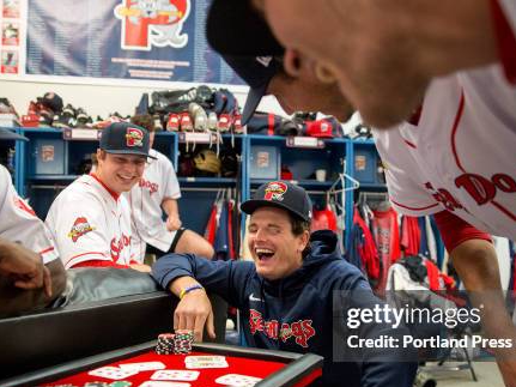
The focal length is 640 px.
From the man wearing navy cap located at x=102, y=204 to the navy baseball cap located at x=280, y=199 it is 1.08 meters.
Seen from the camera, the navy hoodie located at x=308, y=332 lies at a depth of 1.69 meters.
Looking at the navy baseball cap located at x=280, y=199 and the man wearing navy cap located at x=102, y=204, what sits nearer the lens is the navy baseball cap.
